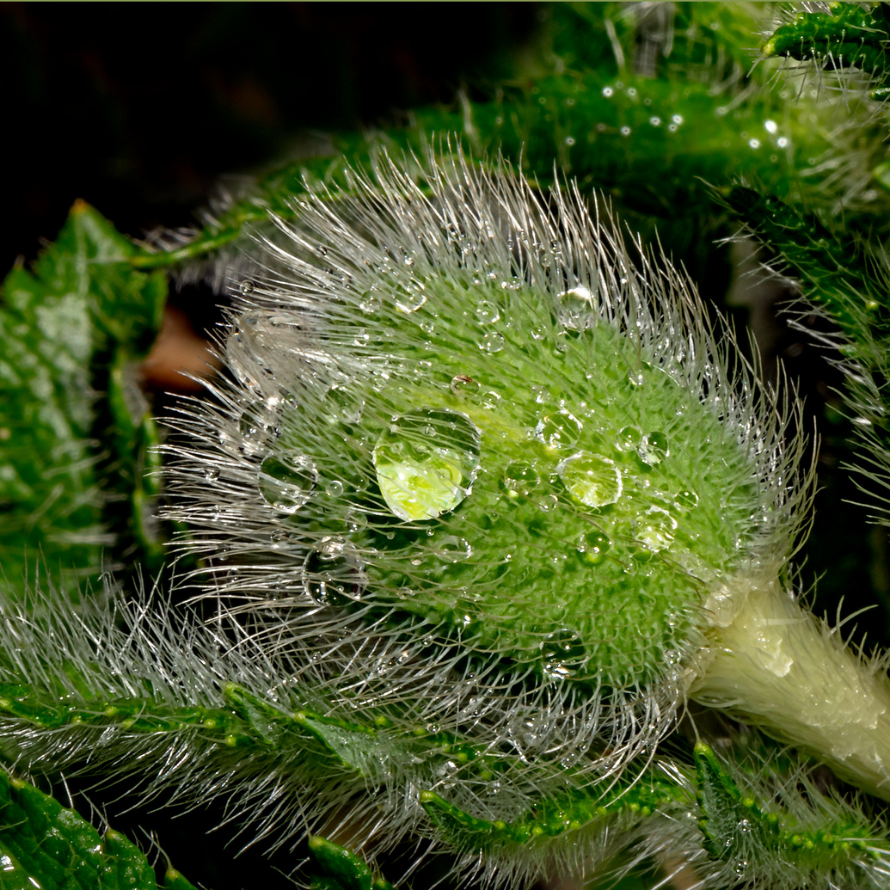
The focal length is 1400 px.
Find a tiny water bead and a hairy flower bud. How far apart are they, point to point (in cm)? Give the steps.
Tiny water bead: at (426, 463), depth ≈ 4.8 cm
Hairy flower bud: at (479, 451), depth ≈ 4.7 cm
Offset in the image plane ≈ 0.2 cm
Depth offset = 4.8 - 4.7 = 0.1 cm
Straight-line distance = √(offset in the image plane² + depth offset²) = √(0.2² + 0.1²) = 0.2 cm
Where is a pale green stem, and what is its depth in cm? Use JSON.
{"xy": [856, 722], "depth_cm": 5.3}
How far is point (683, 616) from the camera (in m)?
0.049
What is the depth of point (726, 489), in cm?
5.0
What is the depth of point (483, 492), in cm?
4.7
